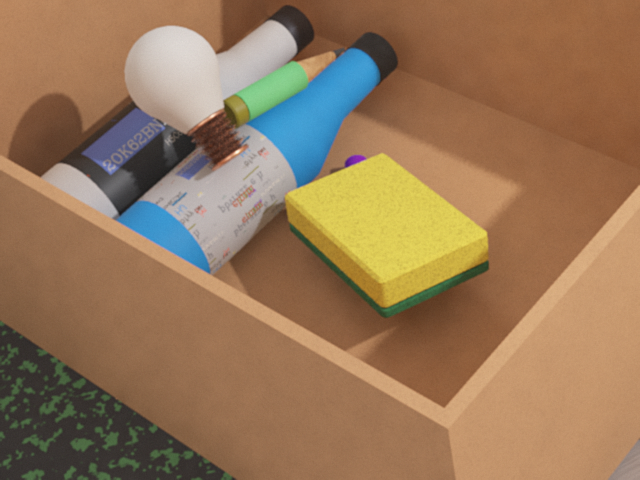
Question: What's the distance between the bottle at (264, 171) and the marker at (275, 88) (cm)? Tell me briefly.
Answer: 4.9 cm or so.

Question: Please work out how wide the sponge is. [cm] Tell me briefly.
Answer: 7.2 cm or so.

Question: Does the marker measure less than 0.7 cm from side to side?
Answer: no

